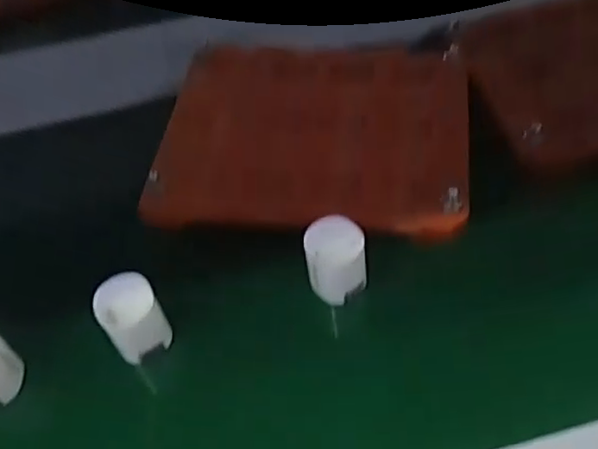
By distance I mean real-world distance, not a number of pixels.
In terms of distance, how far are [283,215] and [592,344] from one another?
0.631 feet

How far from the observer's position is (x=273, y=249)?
0.38m

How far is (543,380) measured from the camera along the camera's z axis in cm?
36.4

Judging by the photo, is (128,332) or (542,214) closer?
(128,332)

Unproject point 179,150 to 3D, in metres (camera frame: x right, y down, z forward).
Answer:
(-0.073, -0.045, 0.396)

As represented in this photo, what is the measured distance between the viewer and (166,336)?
332mm

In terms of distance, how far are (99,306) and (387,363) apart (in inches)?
6.55

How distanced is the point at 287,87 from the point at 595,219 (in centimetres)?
20.9

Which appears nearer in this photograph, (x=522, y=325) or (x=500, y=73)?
(x=522, y=325)

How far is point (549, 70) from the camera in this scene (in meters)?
0.41

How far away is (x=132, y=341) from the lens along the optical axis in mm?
322

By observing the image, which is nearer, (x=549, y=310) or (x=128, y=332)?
(x=128, y=332)

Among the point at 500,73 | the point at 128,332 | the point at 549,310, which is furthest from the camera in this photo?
the point at 500,73

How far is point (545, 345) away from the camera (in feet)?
1.21

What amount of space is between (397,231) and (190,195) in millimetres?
122

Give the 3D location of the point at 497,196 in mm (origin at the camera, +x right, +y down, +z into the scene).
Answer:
(122, -17, 390)

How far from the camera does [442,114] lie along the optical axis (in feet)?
1.31

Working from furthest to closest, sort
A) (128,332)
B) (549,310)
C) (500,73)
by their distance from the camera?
(500,73) > (549,310) > (128,332)

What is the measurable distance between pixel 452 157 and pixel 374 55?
97 millimetres

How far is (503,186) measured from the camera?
389mm

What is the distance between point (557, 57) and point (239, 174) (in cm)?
22.1

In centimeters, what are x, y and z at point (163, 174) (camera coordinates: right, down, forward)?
(-8.0, -2.9, 38.4)

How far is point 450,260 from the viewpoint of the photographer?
15.36 inches
